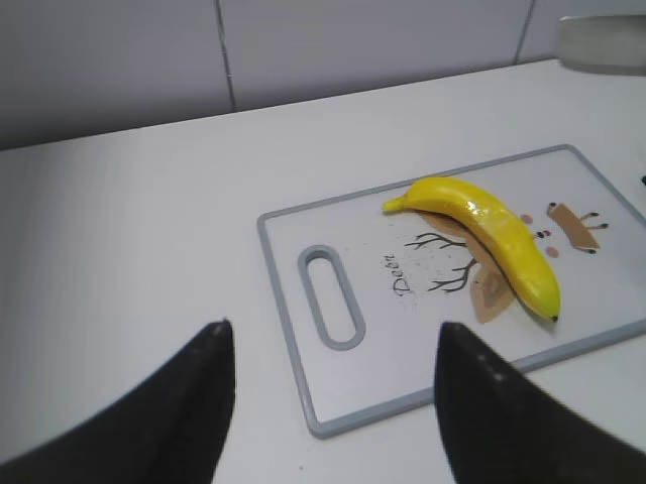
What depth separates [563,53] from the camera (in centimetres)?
68.8

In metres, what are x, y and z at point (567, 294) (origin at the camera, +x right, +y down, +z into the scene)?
(0.214, 0.060, 0.442)

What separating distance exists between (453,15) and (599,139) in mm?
233

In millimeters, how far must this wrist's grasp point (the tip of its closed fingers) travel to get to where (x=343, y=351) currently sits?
300

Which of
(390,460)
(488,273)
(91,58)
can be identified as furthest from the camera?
(91,58)

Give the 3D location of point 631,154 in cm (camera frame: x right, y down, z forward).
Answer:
(34.2, -8.1, 55.9)

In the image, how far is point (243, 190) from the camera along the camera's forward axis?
1.796 ft

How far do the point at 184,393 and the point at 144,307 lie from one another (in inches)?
15.33

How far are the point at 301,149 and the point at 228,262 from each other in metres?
0.178

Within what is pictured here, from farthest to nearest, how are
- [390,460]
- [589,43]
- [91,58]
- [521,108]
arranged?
[589,43] → [521,108] → [91,58] → [390,460]

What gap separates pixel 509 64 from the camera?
0.703 metres

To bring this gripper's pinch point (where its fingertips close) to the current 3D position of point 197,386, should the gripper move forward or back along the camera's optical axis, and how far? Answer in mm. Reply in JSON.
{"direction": "back", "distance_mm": 22}

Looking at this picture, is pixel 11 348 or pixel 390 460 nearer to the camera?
pixel 390 460

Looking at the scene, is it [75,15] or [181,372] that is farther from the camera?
[75,15]

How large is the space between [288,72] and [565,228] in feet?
1.250

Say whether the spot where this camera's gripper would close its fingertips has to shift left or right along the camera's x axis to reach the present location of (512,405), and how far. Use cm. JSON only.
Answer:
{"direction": "right", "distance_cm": 3.1}

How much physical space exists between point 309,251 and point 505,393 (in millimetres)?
390

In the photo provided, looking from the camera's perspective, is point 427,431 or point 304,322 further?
point 304,322

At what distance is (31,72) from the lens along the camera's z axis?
577 mm

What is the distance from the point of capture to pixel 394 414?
38.3 centimetres

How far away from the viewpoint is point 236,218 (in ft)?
1.705

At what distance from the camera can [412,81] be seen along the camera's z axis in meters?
0.691

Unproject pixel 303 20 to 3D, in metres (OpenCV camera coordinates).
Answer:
(-0.027, -0.248, 0.597)

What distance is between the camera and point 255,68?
63.0 cm

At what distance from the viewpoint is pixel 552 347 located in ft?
1.345

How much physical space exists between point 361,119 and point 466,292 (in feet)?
0.904

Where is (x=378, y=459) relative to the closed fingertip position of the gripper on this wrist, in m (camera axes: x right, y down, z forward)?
(0.036, 0.136, 0.242)
